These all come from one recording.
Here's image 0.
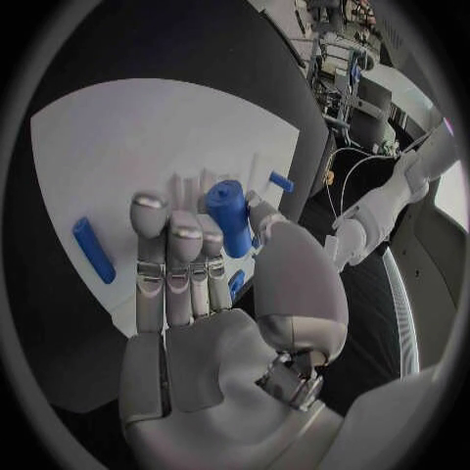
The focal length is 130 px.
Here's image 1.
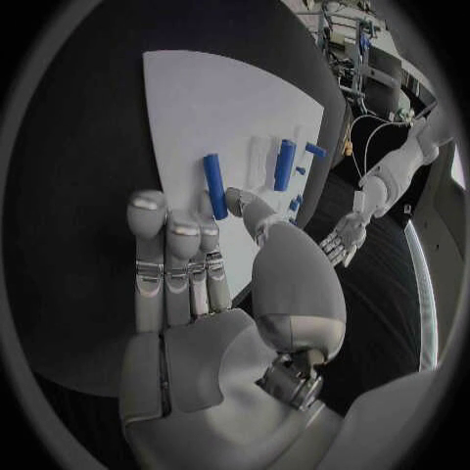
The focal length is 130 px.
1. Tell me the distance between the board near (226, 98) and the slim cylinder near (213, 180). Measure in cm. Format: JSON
{"answer_cm": 7.0}
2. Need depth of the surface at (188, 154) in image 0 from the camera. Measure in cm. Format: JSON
{"answer_cm": 11.4}
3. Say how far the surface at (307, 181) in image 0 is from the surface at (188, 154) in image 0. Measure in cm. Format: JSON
{"answer_cm": 52.1}
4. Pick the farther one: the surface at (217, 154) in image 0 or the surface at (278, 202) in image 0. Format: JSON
{"answer": "surface at (278, 202) in image 0"}
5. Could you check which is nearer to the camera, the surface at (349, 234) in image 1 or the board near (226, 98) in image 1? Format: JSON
{"answer": "board near (226, 98) in image 1"}
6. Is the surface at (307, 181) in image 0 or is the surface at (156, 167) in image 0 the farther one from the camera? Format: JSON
{"answer": "surface at (307, 181) in image 0"}
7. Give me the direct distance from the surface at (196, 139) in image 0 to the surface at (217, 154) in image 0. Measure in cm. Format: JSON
{"answer_cm": 3.1}
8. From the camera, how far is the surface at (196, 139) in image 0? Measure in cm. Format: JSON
{"answer_cm": 11.2}
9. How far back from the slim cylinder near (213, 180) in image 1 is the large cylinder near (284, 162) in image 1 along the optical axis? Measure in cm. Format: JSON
{"answer_cm": 4.8}
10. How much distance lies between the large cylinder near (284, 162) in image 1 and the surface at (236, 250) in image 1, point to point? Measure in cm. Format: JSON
{"answer_cm": 14.3}
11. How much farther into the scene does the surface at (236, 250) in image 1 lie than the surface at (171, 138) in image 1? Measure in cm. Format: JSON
{"answer_cm": 14.6}
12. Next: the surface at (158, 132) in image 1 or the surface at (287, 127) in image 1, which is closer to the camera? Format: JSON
{"answer": "surface at (158, 132) in image 1"}
